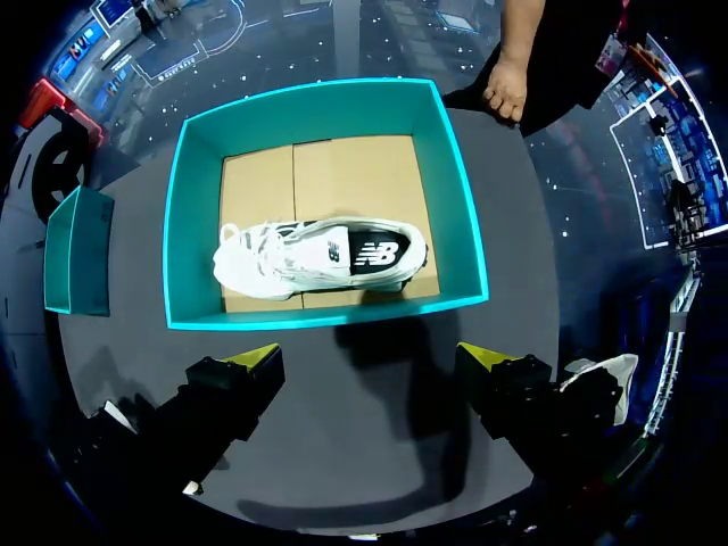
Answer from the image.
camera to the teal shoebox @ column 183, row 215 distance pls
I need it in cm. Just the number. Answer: 25.5
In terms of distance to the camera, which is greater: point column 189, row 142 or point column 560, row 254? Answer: point column 560, row 254
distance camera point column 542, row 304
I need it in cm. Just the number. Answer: 37.8
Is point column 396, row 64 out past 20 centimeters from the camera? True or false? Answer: true
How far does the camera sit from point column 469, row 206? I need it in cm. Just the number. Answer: 24.1
